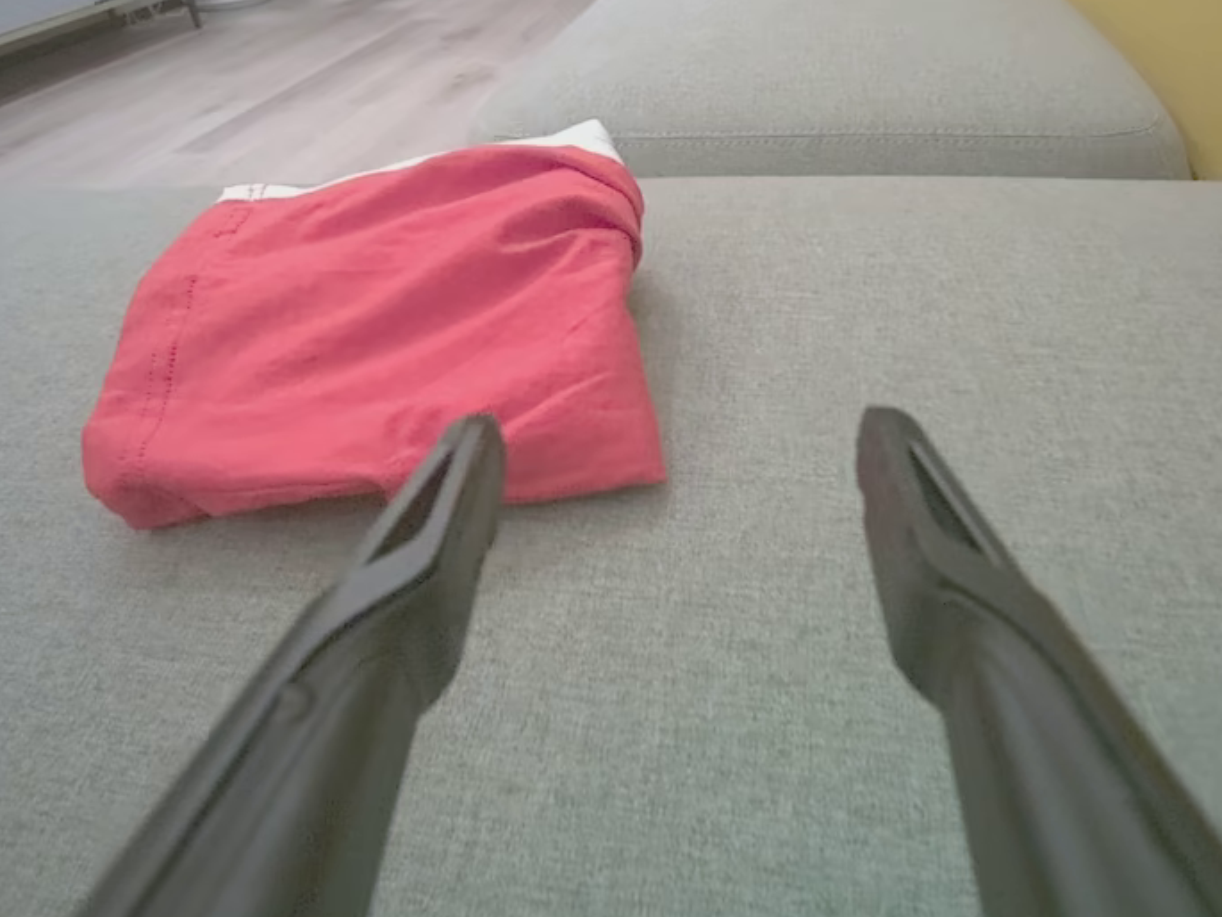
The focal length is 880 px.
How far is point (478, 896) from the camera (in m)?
0.164
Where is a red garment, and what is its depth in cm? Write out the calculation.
Pixel: (391, 300)
Endpoints: (118, 348), (625, 307)
Size in pixels = sqrt((625 - 118)**2 + (348 - 307)**2) = 509 px
True size ~ 14.9 cm
Depth = focal length * true size / size in pixels = 880 * 14.9 / 509 = 25.8 cm
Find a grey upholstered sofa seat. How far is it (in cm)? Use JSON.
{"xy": [835, 36], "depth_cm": 73.1}
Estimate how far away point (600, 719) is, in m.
0.188
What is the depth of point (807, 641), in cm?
19.9
